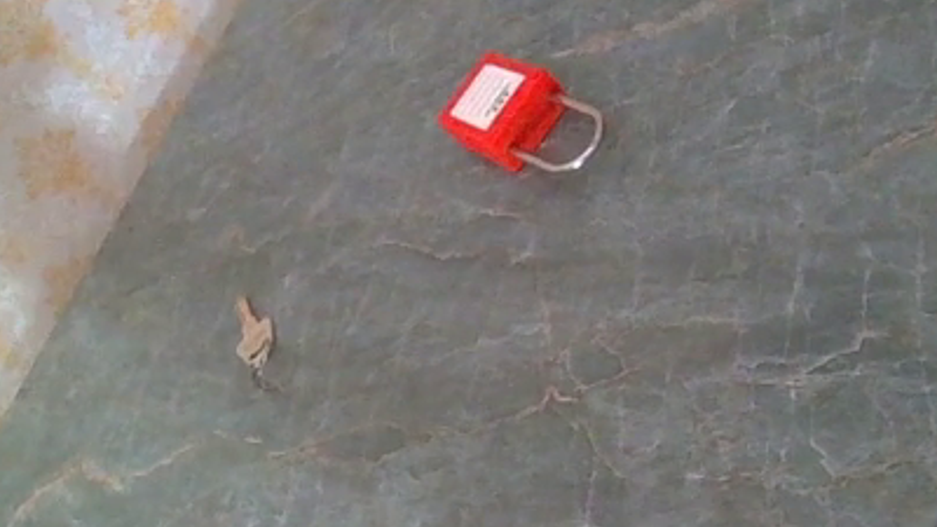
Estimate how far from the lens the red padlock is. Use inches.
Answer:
14.5 in
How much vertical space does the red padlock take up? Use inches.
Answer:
0.8 in
